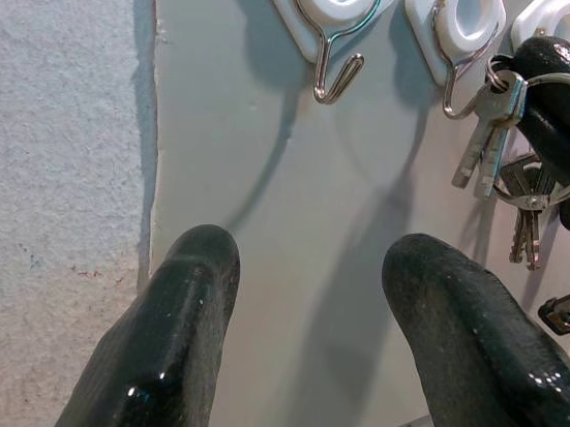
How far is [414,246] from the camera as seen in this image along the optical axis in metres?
0.093

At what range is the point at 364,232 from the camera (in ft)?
0.574

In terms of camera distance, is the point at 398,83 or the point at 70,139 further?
the point at 398,83

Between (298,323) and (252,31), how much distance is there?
0.110m

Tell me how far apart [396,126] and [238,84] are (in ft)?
0.227

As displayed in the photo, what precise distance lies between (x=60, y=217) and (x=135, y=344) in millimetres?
75

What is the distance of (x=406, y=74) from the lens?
0.161 metres

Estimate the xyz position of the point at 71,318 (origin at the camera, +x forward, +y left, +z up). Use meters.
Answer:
(0.129, 0.066, -0.033)

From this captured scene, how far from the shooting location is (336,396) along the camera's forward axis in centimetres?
19.5

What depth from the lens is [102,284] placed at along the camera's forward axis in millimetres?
131

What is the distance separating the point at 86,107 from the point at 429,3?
12.5 centimetres

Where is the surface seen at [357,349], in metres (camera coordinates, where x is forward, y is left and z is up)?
(0.193, -0.033, -0.063)

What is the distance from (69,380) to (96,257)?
1.67 inches

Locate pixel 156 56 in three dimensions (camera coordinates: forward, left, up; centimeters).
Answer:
(11.9, 3.7, 4.5)

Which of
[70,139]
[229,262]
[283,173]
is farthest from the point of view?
[283,173]

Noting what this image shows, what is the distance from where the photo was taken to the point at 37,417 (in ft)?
0.431

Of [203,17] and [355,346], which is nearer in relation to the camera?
[203,17]

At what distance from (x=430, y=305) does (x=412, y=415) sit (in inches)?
7.24

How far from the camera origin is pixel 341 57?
0.475ft

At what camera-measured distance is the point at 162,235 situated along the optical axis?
13.4 cm

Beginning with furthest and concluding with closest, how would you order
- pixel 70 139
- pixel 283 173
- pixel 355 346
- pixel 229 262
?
pixel 355 346 → pixel 283 173 → pixel 70 139 → pixel 229 262

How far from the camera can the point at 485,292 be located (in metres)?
0.070

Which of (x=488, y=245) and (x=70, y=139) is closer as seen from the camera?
(x=70, y=139)
